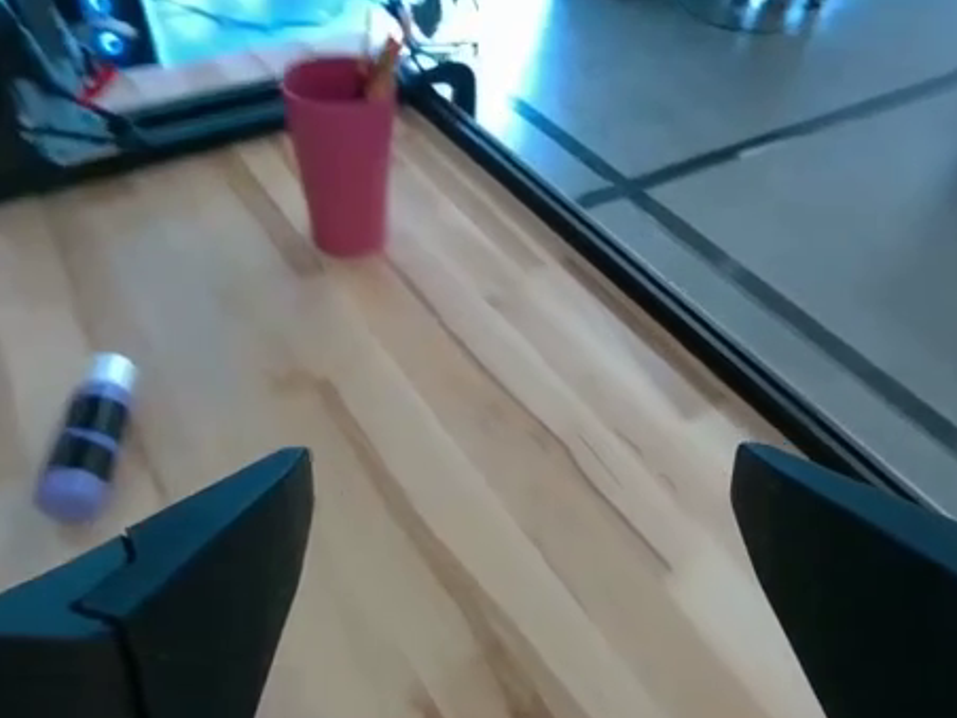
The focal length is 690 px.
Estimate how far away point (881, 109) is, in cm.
257.1
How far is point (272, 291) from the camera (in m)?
0.50
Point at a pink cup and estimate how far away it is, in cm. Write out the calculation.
Location: (339, 123)
Edges: (332, 58), (364, 252)
Apparent span = sqrt((364 - 332)^2 + (252 - 58)^2) = 197 px
Actual span ≈ 13.8 cm
Depth = focal length * actual span / apparent span = 690 * 13.8 / 197 = 48.3 cm
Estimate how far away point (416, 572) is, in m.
0.37
